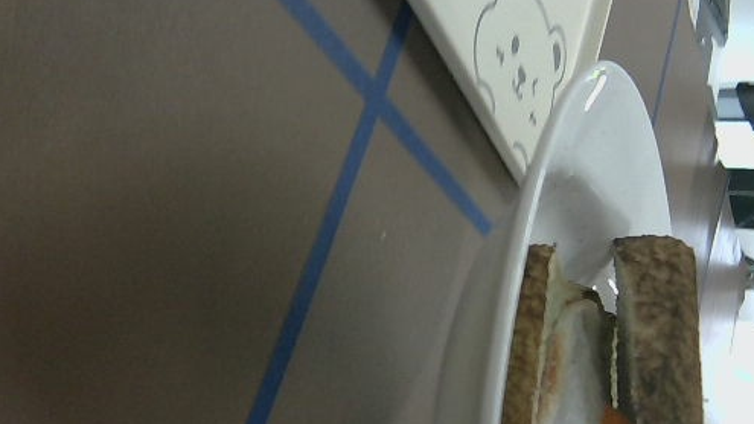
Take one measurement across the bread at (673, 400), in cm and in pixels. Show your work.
Real size ≈ 1.9 cm
Edges: (621, 401), (702, 400)
Apparent size = √((702 - 621)² + (401 - 400)²) = 81 px
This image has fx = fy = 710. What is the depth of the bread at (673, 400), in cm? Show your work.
Distance = focal length · real size / apparent size = 710 · 1.9 / 81 = 16.7 cm
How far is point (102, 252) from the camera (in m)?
0.19
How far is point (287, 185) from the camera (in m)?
0.25
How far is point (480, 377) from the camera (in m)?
0.15
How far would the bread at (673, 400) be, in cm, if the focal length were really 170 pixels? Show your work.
Distance = focal length · real size / apparent size = 170 · 1.9 / 81 = 4.0 cm
